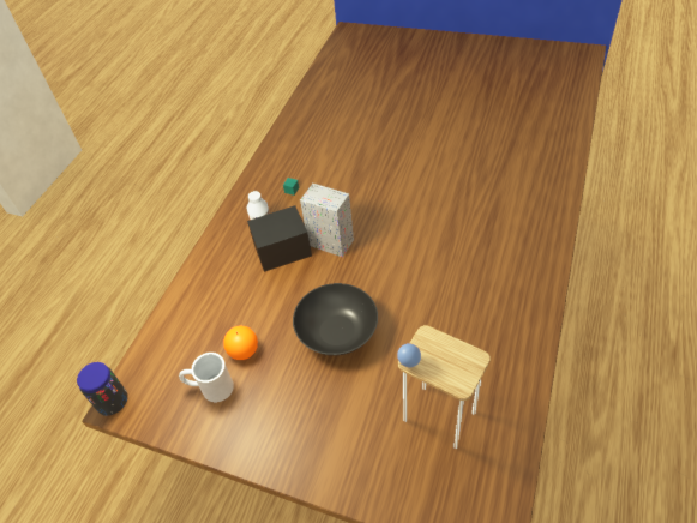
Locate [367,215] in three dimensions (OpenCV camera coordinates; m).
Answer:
(0.049, -0.119, 1.596)

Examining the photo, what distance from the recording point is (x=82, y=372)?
122.5cm

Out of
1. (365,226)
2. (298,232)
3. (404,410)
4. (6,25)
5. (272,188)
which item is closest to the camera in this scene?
(404,410)

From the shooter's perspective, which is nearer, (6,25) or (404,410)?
(404,410)

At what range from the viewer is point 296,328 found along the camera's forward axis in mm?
1339

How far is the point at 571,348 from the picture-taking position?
2.102 m

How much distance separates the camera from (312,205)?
1415 millimetres

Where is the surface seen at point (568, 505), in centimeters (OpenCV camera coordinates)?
(61.1, 68.2, 178.9)

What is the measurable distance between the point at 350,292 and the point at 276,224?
25.0cm

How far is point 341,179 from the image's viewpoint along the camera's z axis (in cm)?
169.0

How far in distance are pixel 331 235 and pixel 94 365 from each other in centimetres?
59.6

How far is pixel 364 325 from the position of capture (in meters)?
1.367

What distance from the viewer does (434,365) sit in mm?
1065

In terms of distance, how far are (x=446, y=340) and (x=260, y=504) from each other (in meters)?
1.041

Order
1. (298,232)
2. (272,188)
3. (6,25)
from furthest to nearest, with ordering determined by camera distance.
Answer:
(6,25)
(272,188)
(298,232)

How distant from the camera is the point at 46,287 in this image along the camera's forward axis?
96.09 inches

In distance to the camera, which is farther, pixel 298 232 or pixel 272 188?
pixel 272 188

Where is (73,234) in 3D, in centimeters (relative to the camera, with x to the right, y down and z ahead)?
(-119.2, -11.6, 262.0)

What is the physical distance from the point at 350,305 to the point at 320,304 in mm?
68

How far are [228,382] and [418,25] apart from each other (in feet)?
4.762

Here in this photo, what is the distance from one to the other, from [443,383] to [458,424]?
0.114m

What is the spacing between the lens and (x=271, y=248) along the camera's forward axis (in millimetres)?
1451
